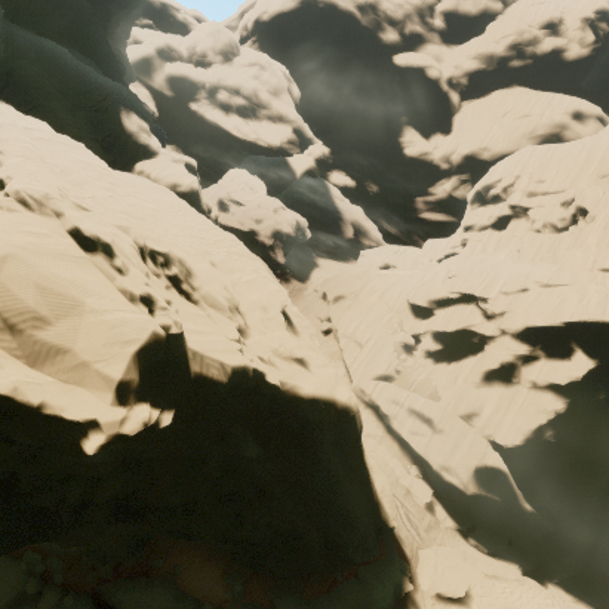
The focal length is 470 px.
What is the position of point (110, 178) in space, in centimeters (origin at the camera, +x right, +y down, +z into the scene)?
(-1240, -802, 2861)

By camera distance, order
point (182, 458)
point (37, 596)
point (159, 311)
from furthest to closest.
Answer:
1. point (37, 596)
2. point (182, 458)
3. point (159, 311)

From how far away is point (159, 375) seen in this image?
14.5 metres

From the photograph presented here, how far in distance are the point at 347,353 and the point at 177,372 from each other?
32.0 metres

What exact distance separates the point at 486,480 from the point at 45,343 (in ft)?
110

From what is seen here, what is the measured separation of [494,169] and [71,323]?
63.3 m

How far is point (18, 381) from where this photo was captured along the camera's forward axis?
10.1 meters

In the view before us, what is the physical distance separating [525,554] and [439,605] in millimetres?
10896

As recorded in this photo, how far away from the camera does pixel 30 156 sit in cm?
1846

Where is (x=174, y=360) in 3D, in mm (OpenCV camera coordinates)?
(-4358, 1845, 15272)

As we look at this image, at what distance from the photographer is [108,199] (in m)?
21.0

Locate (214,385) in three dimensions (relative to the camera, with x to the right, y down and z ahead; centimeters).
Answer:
(-327, 287, 1659)

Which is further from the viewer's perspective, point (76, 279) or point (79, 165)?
point (79, 165)

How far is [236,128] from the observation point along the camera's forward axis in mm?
75898

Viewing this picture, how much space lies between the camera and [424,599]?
28.8 meters

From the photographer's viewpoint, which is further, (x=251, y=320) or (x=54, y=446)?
(x=251, y=320)

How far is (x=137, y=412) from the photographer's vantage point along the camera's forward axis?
12.5 meters

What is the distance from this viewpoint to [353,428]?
25563mm

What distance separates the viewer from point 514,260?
167 feet

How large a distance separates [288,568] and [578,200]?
44.1 m

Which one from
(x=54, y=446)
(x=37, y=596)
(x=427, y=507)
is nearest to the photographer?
(x=54, y=446)

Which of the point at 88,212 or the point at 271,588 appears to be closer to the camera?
the point at 88,212

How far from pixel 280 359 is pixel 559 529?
27262mm
